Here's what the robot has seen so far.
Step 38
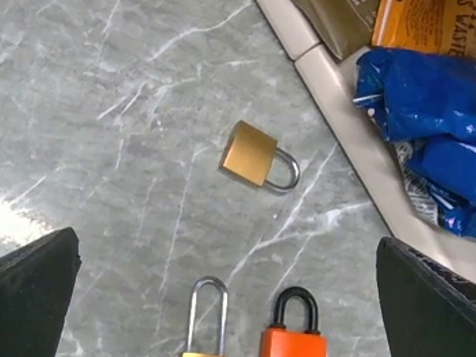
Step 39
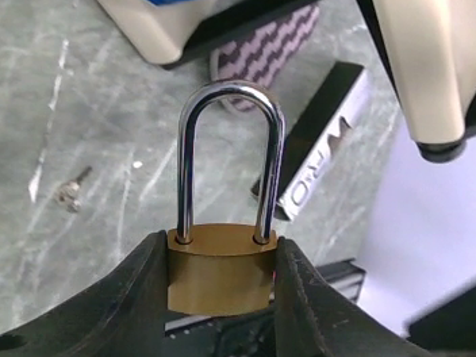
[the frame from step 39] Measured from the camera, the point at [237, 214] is 54.9 cm away.
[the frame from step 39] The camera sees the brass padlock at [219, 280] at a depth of 14.4 cm.
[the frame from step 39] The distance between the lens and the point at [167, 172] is 45.0 cm.
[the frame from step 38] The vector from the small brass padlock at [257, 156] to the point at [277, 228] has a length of 5.3 cm.
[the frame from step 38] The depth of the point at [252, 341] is 34.2 cm.
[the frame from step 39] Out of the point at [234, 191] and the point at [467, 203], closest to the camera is the point at [234, 191].
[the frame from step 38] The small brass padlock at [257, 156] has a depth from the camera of 36.0 cm.
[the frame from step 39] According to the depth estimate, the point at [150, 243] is 13.1 cm from the camera.
